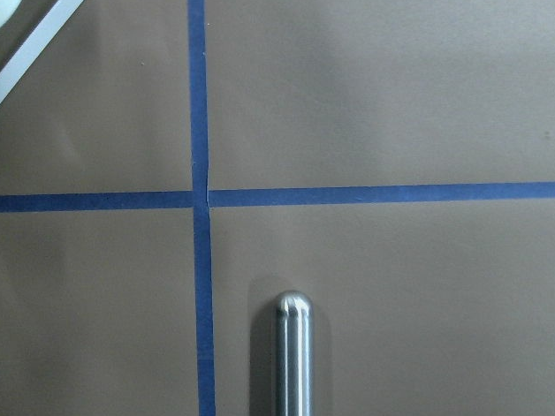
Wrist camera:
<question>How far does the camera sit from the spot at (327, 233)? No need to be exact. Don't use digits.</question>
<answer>Two hundred forty-one millimetres.</answer>
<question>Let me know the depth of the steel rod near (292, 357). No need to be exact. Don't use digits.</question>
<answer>Two hundred thirty-six millimetres.</answer>
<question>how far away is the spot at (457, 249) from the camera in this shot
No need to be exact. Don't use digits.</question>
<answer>Two hundred forty-two millimetres.</answer>
